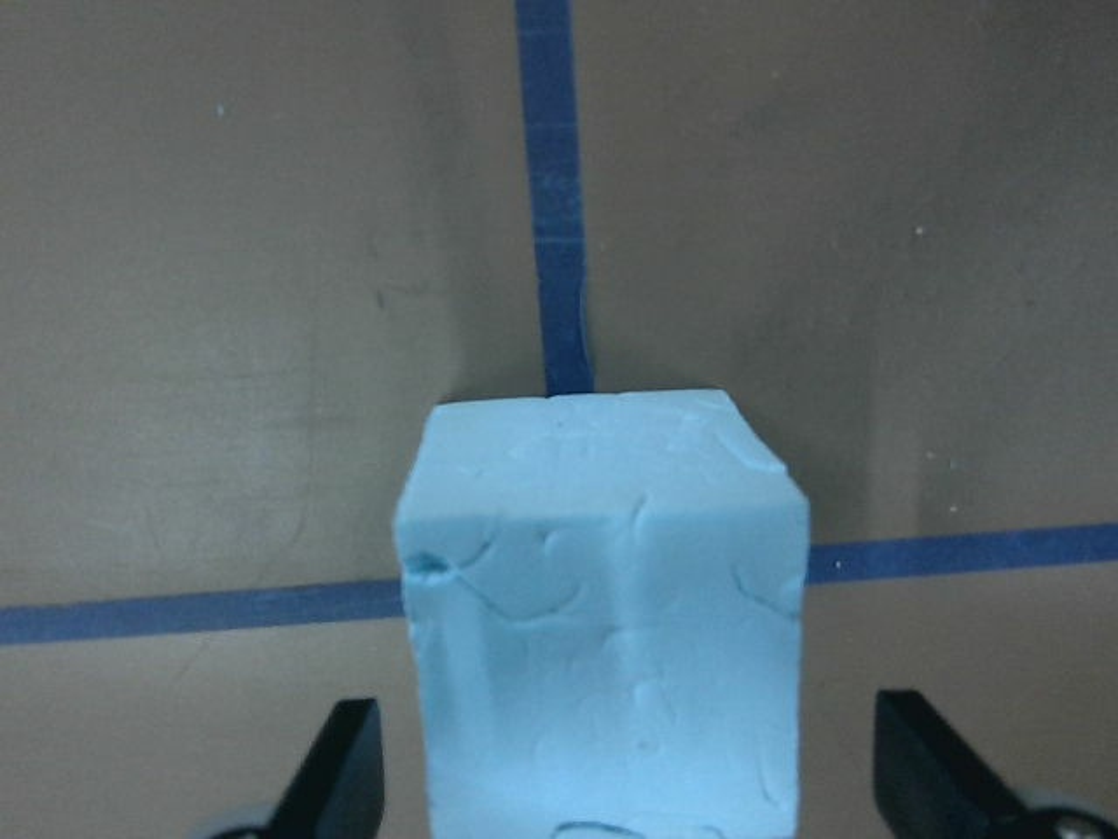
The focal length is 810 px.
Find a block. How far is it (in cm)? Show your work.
Position in the image: (603, 549)
Edges: (407, 614), (799, 614)
Apparent size = 799 − 407 = 392 px
Physical size ≈ 5.7 cm
Distance = focal length × physical size / apparent size = 810 × 5.7 / 392 = 11.8 cm
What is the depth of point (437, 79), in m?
0.150
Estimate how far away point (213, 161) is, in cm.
15.3
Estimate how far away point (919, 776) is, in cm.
12.6
